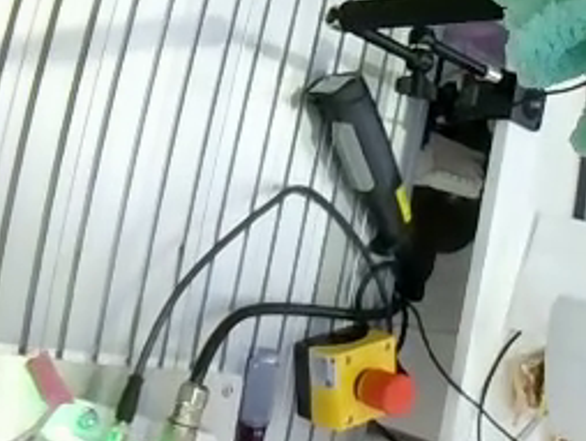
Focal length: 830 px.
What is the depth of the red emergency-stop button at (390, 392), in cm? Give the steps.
Physical span ≈ 4.9 cm
Edges: (356, 392), (414, 392)
Span in pixels = 414 - 356 = 58 px
Depth = focal length × physical span / span in pixels = 830 × 4.9 / 58 = 70.1 cm
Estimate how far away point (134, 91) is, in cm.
53.6
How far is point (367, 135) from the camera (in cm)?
68.1
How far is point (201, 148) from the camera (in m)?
0.587
